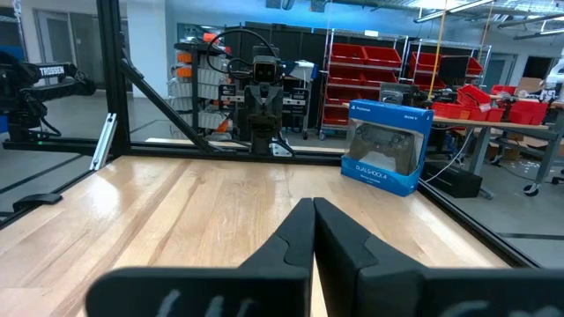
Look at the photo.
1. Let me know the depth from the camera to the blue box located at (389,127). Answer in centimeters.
58.4 centimeters
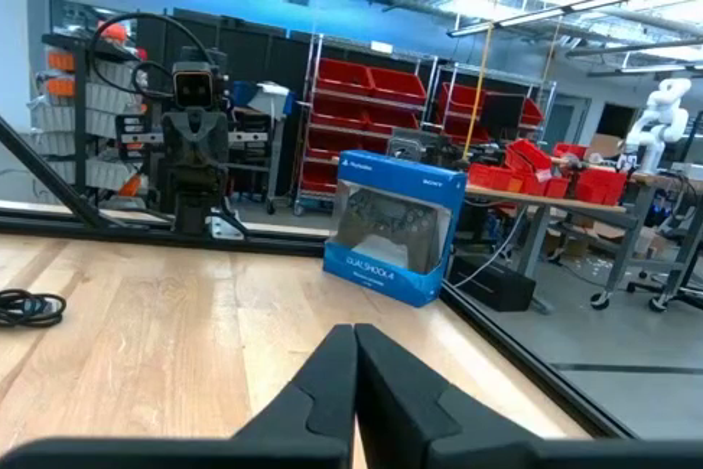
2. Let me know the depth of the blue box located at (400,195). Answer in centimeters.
60.1 centimeters
